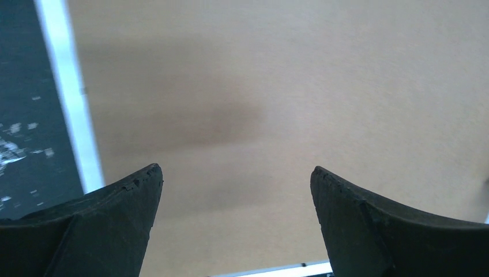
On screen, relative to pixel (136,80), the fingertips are lower.
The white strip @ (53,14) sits 15.9 centimetres from the gripper's fingertips.
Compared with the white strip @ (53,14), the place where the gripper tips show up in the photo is lower.
